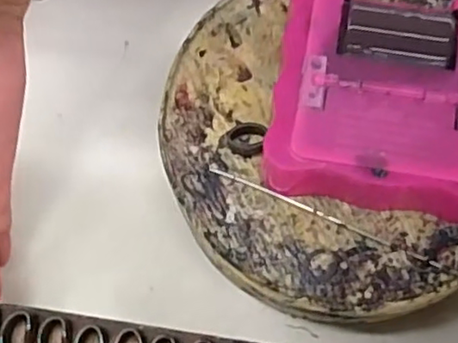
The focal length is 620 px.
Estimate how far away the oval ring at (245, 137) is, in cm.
31.3
